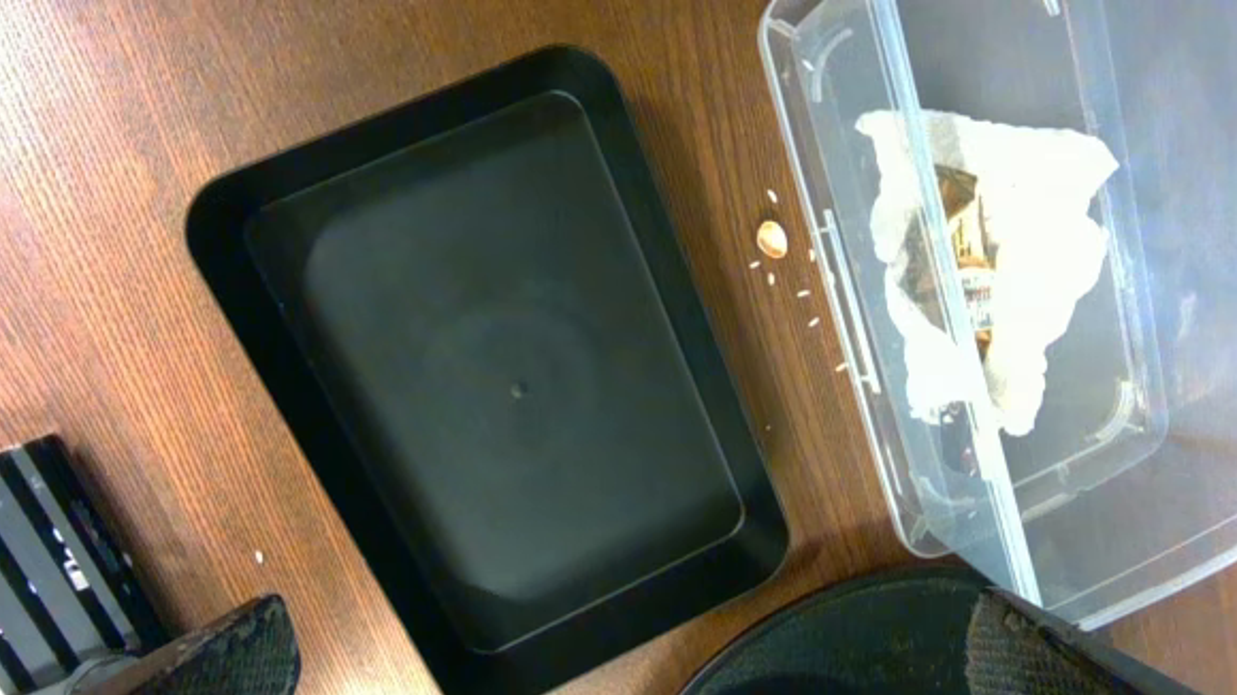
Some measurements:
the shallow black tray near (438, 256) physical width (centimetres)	19.9
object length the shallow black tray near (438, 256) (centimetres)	28.1
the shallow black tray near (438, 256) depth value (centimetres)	32.8
